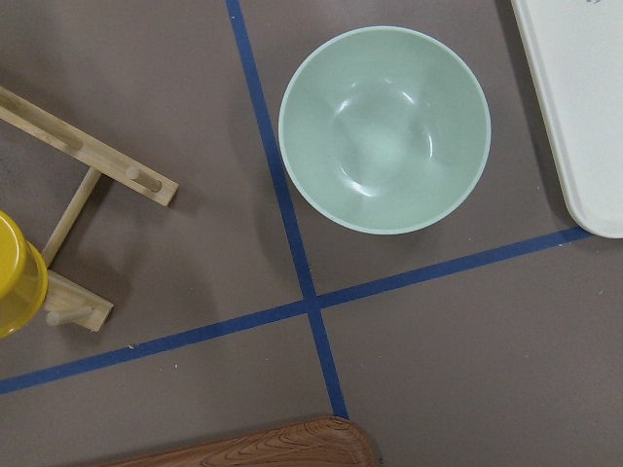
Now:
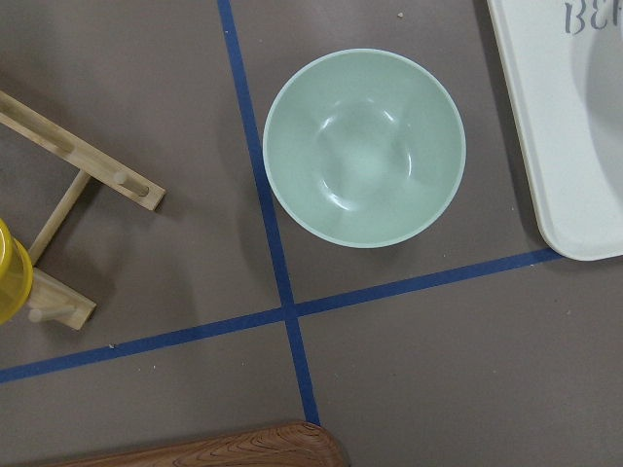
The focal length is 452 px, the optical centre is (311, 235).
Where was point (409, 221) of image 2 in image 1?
[433, 204]
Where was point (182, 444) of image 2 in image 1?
[208, 443]
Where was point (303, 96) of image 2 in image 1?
[317, 79]
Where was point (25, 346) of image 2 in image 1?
[44, 351]
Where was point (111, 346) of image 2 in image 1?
[131, 347]
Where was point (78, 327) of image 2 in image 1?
[96, 329]
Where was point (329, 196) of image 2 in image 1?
[348, 182]
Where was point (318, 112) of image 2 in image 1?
[333, 95]
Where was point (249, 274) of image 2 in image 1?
[268, 267]
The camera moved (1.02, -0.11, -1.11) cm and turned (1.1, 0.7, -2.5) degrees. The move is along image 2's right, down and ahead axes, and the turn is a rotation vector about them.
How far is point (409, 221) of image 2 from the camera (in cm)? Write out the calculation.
In image 1: (433, 204)
Lens distortion: small
With the camera's turn undone = (433, 204) rotated by (-1.1, -0.7, 2.5) degrees = (428, 218)
Shift in x = 428 - 409 = 19 px
Pixels from centre = 428 - 311 = 117 px
Depth = (focal length * move right - pixels from centre * move ahead) / shift = (452 * 1.02 - 117 * (-1.11)) / 19 = (461.04 - (-129.87)) / 19 = 590.91 / 19 = 31.1 cm
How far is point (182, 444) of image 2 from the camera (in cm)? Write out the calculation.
In image 1: (208, 443)
Lens distortion: small
With the camera's turn undone = (208, 443) rotated by (-1.1, -0.7, 2.5) degrees = (192, 449)
Shift in x = 192 - 182 = 10 px
Pixels from centre = 192 - 311 = -119 px
Depth = (focal length * move right - pixels from centre * move ahead) / shift = (452 * 1.02 - (-119) * (-1.11)) / 10 = (461.04 - 132.09) / 10 = 328.95 / 10 = 32.9 cm
